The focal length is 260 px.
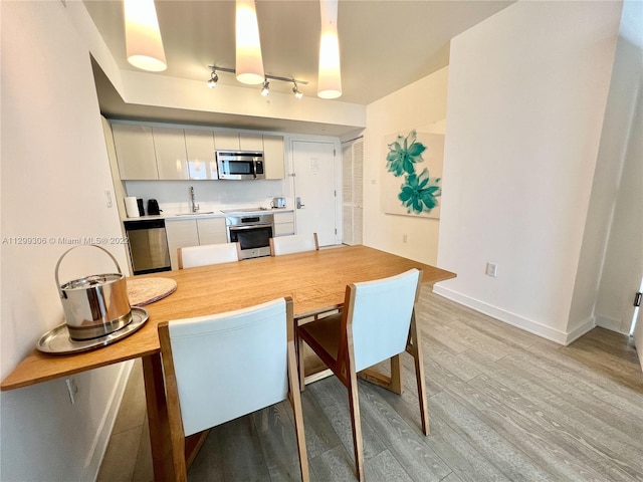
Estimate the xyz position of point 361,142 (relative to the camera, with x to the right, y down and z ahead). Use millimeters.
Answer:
(688, -1716, 4445)

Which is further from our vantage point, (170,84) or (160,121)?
(160,121)

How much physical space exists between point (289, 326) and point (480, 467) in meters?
1.09

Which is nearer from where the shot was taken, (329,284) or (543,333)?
(329,284)

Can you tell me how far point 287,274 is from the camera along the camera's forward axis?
1.44 metres

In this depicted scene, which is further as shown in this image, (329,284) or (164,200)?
(164,200)

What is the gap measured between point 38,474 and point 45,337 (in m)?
0.41

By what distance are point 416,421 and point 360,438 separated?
0.45 meters

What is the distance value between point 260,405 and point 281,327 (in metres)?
0.34

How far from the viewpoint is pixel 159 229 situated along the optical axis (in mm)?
3373

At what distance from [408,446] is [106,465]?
140 centimetres

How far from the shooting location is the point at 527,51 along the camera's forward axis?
1933mm

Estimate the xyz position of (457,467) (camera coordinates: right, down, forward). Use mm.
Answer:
(600, 998, 1130)

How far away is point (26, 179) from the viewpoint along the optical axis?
37.2 inches

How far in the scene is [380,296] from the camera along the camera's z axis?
1.04 meters

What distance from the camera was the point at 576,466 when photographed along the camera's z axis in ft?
3.69

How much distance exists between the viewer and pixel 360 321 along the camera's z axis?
41.4 inches

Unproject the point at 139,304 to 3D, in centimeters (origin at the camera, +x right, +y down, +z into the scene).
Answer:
(-75, 26, 106)

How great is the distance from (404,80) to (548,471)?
12.3ft

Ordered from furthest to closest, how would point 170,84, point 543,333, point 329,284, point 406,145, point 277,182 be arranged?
point 277,182 > point 406,145 > point 170,84 > point 543,333 > point 329,284

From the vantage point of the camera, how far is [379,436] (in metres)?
1.28

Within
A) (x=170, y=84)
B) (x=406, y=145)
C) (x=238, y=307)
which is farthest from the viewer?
(x=406, y=145)

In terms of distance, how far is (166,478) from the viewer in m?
1.05
